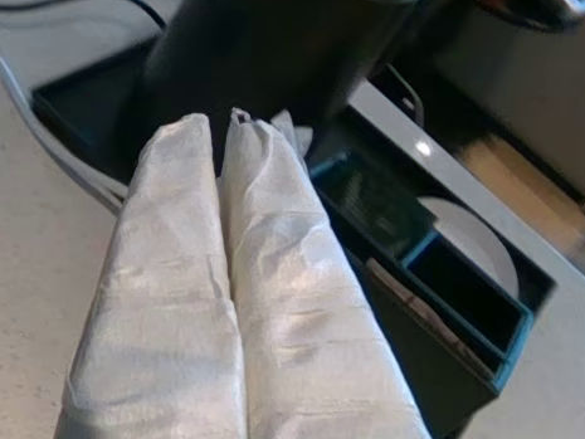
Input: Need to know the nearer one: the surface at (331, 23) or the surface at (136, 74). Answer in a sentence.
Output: Pretty sure it's the surface at (331, 23).
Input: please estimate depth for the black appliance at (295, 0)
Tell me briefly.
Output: Around 43.7 cm.
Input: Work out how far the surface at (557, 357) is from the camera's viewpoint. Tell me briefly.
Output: Maybe 64.5 cm.
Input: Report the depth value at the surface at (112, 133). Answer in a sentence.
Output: I'd say 55.6 cm.
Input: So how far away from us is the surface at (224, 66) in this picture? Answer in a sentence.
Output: It's roughly 47.6 cm from the lens.
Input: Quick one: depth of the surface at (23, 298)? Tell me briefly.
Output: Maybe 45.9 cm.
